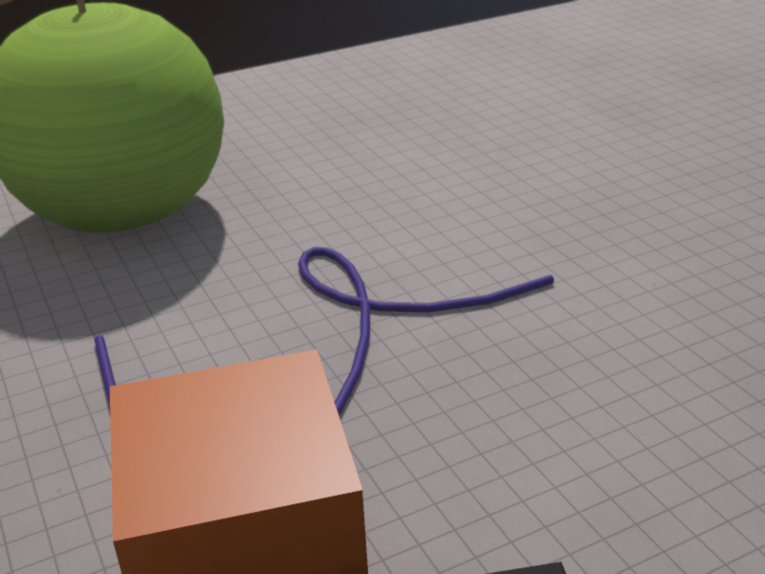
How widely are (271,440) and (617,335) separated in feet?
0.449

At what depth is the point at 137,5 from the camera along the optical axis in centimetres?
319.0

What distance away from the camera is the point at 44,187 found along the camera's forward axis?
318 mm

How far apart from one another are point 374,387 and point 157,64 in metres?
0.131

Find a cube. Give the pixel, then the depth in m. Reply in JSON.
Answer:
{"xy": [235, 473], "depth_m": 0.184}

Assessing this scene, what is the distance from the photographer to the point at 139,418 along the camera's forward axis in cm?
19.8

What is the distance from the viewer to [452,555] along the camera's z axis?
0.223m

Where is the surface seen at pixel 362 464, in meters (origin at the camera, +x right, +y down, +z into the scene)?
(-0.005, 0.045, 0.249)

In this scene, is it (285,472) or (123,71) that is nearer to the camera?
(285,472)

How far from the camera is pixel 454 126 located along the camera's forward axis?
424mm

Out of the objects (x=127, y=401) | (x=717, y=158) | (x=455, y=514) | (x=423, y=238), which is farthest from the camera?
(x=717, y=158)

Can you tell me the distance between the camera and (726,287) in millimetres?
310

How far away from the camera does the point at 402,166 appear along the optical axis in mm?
393

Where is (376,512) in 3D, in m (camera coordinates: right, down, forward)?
(-0.002, 0.054, 0.235)

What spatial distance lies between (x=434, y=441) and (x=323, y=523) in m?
0.078

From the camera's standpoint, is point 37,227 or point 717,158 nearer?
point 37,227

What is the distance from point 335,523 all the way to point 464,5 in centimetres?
302.7

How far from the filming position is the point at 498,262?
328mm
